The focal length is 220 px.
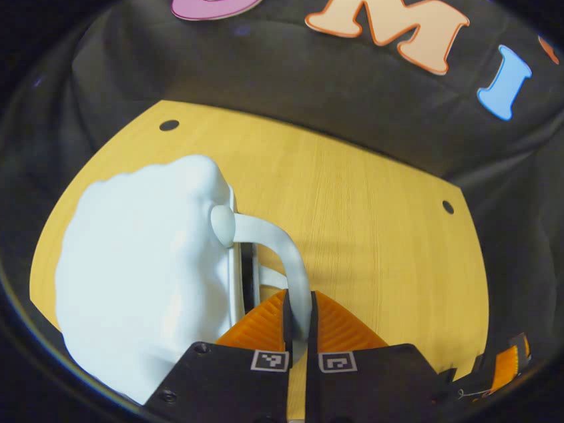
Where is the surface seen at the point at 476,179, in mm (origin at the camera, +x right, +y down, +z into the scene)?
(614, -114, 460)

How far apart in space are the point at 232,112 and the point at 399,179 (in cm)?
51.7

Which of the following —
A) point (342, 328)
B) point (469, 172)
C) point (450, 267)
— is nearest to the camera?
point (342, 328)

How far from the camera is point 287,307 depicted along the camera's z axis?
117mm

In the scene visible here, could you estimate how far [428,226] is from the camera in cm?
43.9

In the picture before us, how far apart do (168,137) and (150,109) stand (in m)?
0.216

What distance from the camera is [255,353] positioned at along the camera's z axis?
67 mm

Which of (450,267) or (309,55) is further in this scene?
(450,267)

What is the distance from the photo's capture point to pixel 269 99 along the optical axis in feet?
1.534

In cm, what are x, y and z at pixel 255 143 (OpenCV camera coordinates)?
(-6.6, -18.1, 48.1)

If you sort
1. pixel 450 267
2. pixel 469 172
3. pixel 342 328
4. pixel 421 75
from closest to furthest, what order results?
pixel 342 328, pixel 421 75, pixel 450 267, pixel 469 172

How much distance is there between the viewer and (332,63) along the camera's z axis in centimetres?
34.0

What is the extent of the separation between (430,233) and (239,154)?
0.499 metres

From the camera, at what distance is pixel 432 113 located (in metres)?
0.377

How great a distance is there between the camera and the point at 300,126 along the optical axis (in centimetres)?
54.1

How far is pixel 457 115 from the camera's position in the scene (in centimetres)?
34.9

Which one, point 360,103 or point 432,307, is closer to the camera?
point 432,307

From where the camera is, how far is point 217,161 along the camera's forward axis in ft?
1.405

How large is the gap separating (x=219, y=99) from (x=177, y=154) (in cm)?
22.3

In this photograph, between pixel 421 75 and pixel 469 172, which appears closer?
pixel 421 75

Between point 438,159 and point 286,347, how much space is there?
0.666m

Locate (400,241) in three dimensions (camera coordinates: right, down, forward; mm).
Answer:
(249, 74, 400)

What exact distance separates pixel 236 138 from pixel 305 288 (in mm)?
454
